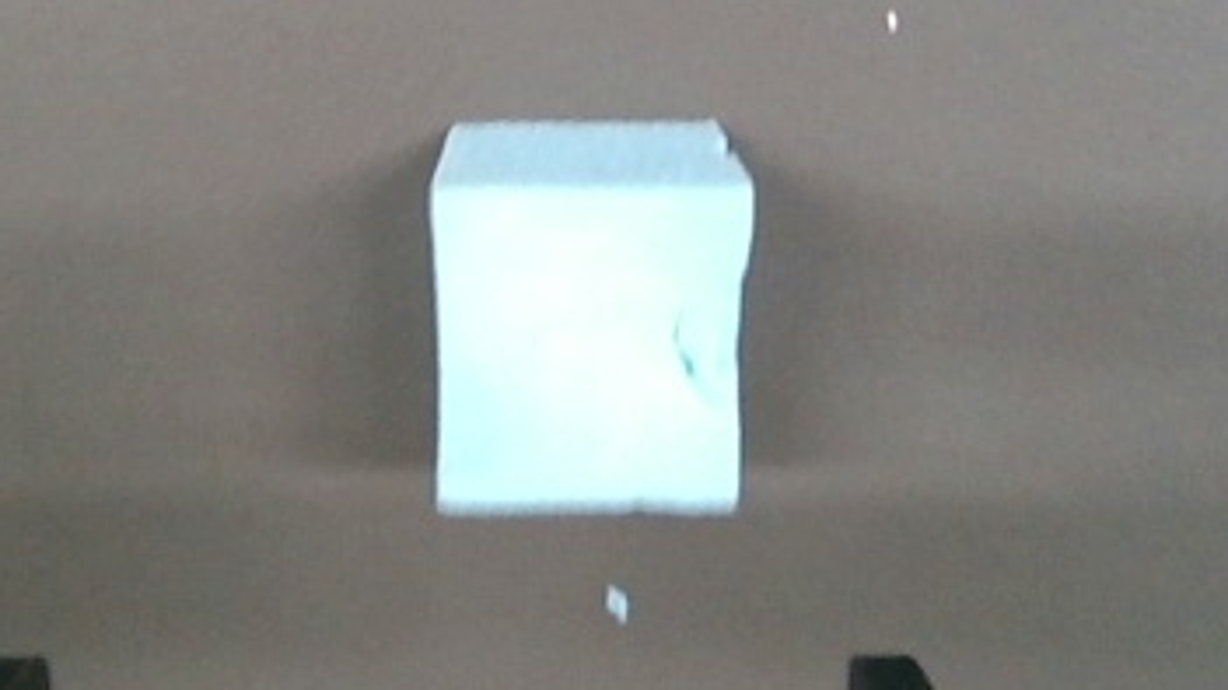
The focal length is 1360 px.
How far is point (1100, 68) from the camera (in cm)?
29.4
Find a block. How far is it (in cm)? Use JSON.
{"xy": [593, 239], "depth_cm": 24.2}
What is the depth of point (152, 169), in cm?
29.9
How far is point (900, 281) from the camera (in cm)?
30.6
